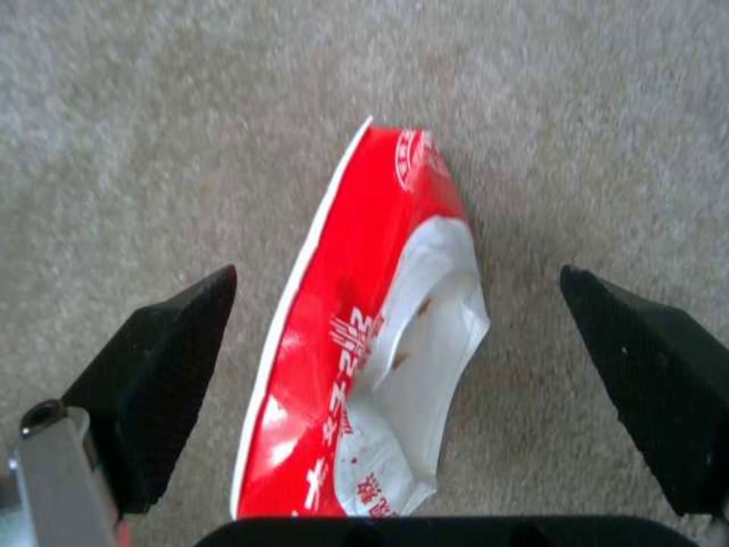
> Compute the depth of pixel (411, 33) in camera coordinates.
(1) 5.1 cm
(2) 10.5 cm
(3) 21.5 cm
(4) 2.5 cm
(3) 21.5 cm
> camera distance: pixel (212, 485) less than pixel (433, 45)?
(1) No
(2) Yes
(2) Yes
> How far do you reckon pixel (433, 45) is from pixel (151, 204)?
(1) 11.0 cm
(2) 28.2 cm
(3) 17.6 cm
(3) 17.6 cm
> Depth of pixel (151, 204) from the viewer?
(1) 177.8 cm
(2) 21.1 cm
(3) 42.9 cm
(4) 87.4 cm
(2) 21.1 cm
> What depth would a depth sensor at the camera report for pixel (254, 419)?
(1) 16.9 cm
(2) 9.6 cm
(3) 52.7 cm
(4) 29.9 cm
(1) 16.9 cm
